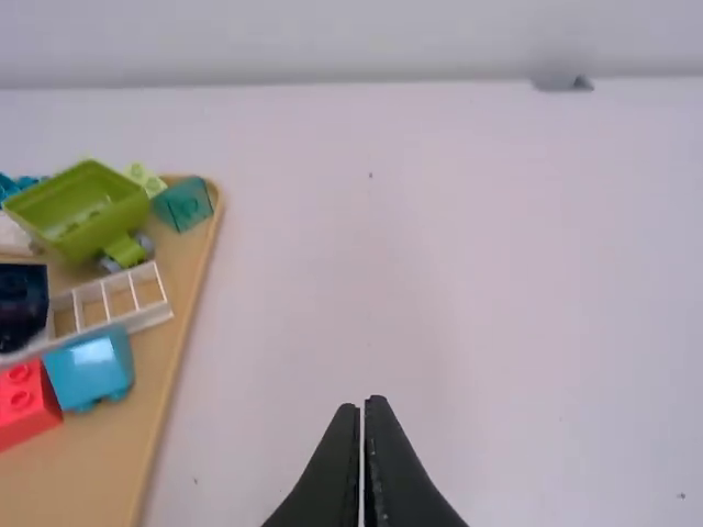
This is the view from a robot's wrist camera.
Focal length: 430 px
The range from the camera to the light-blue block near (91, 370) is 8.4 in.
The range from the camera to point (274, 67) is 19.8 in.
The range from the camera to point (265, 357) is 9.7 in.
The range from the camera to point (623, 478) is 8.0 in.
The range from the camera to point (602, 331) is 10.2 in.
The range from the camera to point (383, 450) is 2.7 in.
